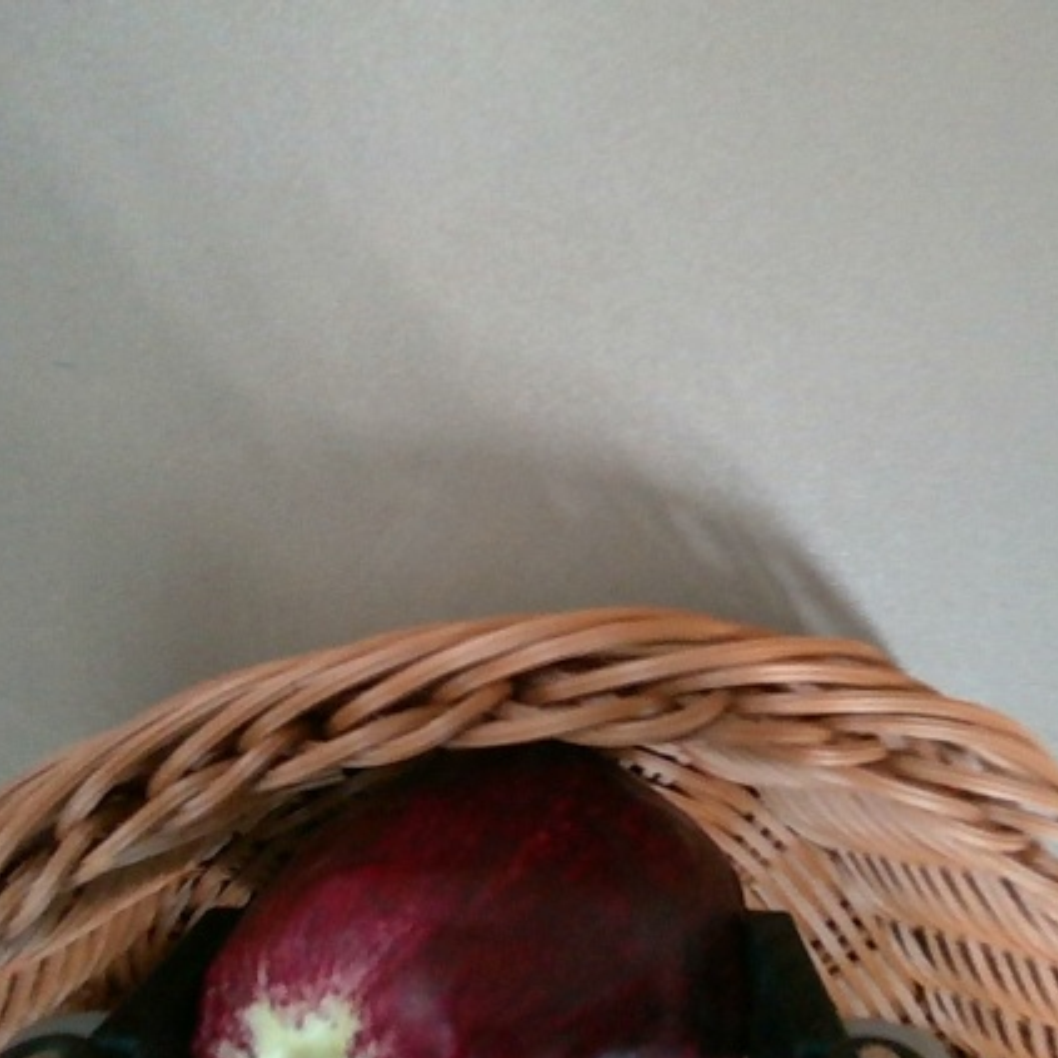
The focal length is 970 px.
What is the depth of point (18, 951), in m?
0.137
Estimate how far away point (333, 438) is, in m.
0.176
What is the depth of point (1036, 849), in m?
0.149
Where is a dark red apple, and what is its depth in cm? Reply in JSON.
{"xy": [481, 994], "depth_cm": 11.5}
